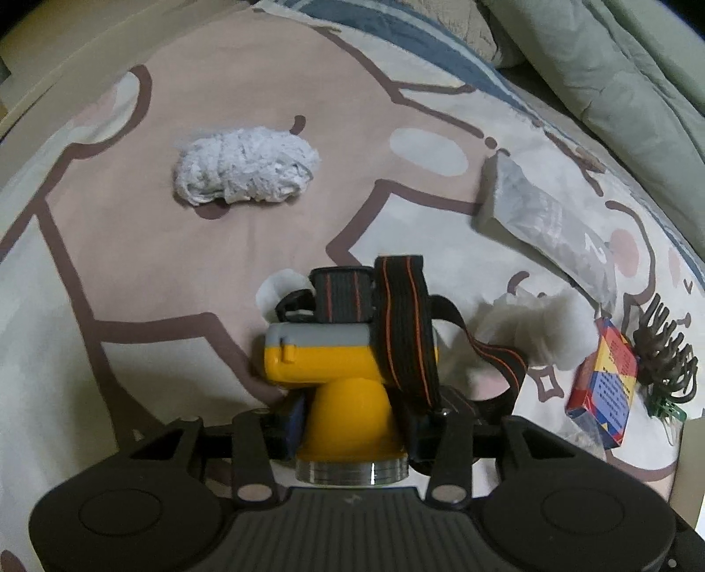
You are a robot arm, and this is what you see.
[request] Is the yellow headlamp at (348, 374) in excess of 0.26 metres from the lens?
[reply] no
[request] does the camera sit more than 0.14 metres from the spot at (412, 78)
[reply] yes
[request] distance camera the spot at (165, 118)
Measure in metres. Leave out the unit.
[reply] 0.176
[request] Camera-to-spot at (188, 229) range, in metres? Leave out the unit.
[reply] 0.165
[request] nearer the camera? the spot at (196, 236) or the spot at (602, 193)
[reply] spot at (196, 236)
[request] For this image, determine the depth of the spot at (164, 86). Measure in metres. Leave out the unit.
[reply] 0.175
[request] What's the camera depth reading for the spot at (274, 317), in metres? Leave out the unit.
[reply] 0.170
